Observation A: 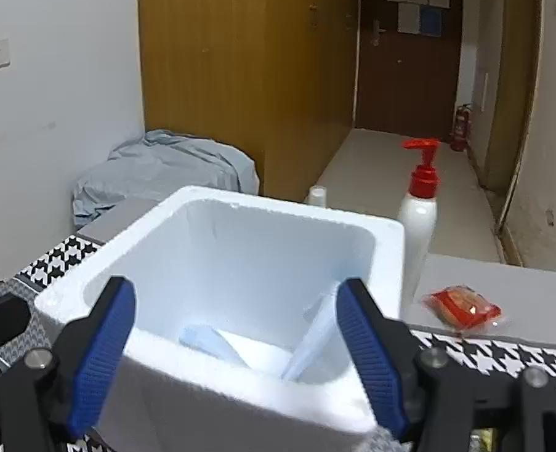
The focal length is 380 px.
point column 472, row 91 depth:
10 ft.
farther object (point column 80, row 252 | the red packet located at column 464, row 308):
Point column 80, row 252.
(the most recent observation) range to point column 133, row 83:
5 ft.
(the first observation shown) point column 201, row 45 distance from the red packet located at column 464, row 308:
4 ft.
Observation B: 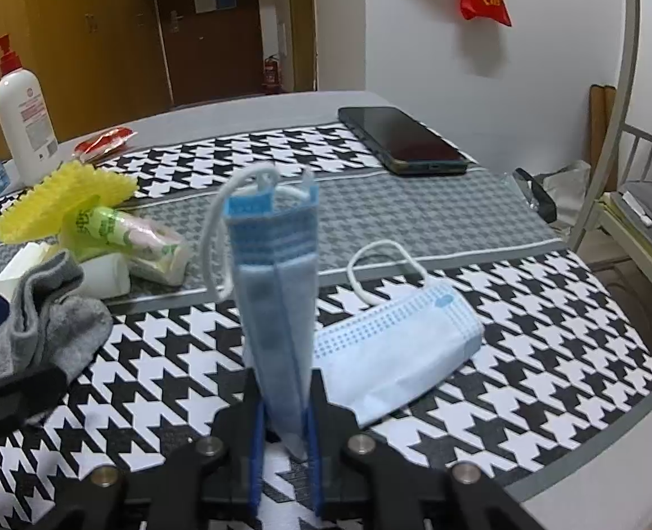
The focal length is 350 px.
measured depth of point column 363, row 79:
4 ft.
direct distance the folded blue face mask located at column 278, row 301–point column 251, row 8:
13 ft.
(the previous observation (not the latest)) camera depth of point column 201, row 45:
4 ft.
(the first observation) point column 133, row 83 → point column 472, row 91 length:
10 ft.
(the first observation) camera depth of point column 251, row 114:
5 ft.
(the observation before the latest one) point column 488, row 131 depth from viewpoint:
8 ft.
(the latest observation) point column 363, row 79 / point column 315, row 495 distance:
4 ft.
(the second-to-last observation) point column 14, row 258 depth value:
4 ft.
